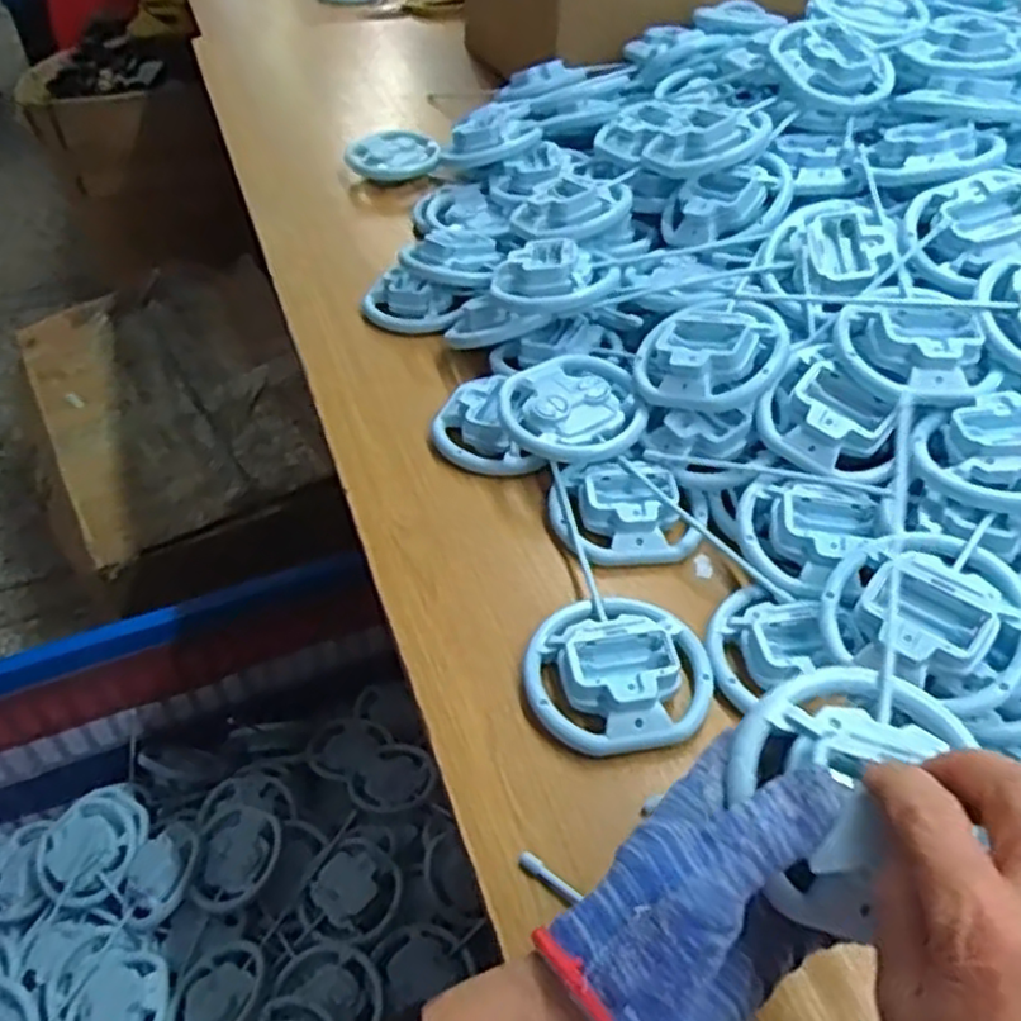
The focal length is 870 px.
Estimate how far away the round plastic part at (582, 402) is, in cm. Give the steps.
Endpoints: (497, 409), (646, 409)
True size: about 10.6 cm
Size in the image = 646 - 497 = 149 px
Distance from the camera = focal length * true size / size in the image = 870 * 10.6 / 149 = 61.9 cm
